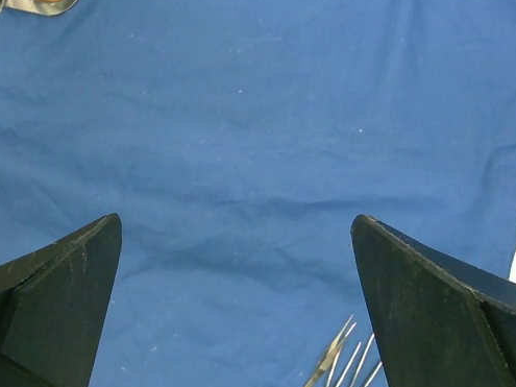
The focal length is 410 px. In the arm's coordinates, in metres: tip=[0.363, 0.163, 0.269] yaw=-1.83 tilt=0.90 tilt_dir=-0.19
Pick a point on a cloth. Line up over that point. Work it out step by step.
Cloth: at (253, 82)
Where the gripper would land: (261, 199)
Gap right in the image ≈ -0.007 m
Gap up in the image ≈ 0.112 m
Image right, in the arm's axes = (cos(yaw), sin(yaw)) = (cos(-1.83), sin(-1.83)) = (-0.256, -0.967)
Image up, in the arm's axes = (-sin(yaw), cos(yaw)) = (0.967, -0.256)
Move = gap right × image right + gap up × image up = -0.007 × (-0.256, -0.967) + 0.112 × (0.967, -0.256) = (0.110, -0.022) m
New position = tip + move = (0.363, 0.163) + (0.110, -0.022) = (0.473, 0.141) m
Distance to move = √(0.110² + (-0.022)²) = 0.112 m
Lined up to begin with (within 0.02 m)? 0.112 ≥ 0.02, so no
